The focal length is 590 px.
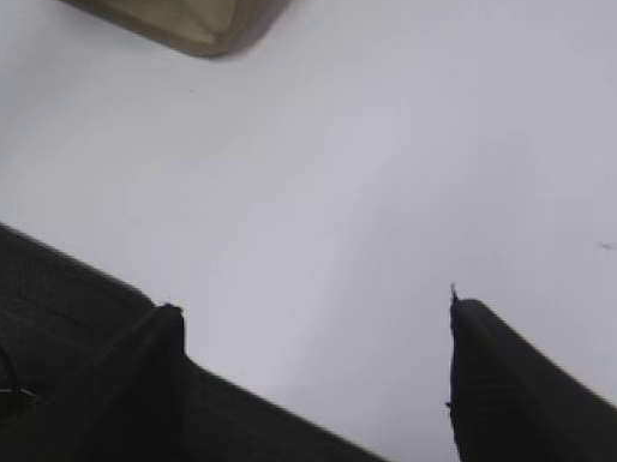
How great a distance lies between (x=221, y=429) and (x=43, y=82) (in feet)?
2.82

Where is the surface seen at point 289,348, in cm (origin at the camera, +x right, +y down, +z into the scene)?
(-1.1, 7.1, 35.5)

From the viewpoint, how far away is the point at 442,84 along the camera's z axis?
16.66 inches

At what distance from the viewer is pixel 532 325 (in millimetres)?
357

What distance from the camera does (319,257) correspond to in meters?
0.38

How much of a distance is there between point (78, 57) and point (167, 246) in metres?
0.17

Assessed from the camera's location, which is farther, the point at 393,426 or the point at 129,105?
the point at 129,105

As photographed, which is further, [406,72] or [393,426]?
[406,72]

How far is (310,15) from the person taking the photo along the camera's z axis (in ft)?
1.48

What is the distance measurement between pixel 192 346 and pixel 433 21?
29.5 cm

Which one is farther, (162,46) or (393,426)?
(162,46)

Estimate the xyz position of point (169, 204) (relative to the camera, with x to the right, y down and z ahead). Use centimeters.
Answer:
(-9.2, -1.7, 39.3)

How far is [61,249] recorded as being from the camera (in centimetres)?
38.3

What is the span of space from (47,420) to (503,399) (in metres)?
0.07

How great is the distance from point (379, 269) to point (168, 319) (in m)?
0.27

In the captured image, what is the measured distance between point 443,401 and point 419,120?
191 millimetres

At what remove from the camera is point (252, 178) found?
1.308 ft

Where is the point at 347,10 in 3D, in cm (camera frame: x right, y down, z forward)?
(3.0, -16.9, 45.0)

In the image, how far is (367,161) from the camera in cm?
40.1

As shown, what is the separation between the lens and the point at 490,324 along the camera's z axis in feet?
0.35

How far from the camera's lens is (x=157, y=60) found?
0.44m
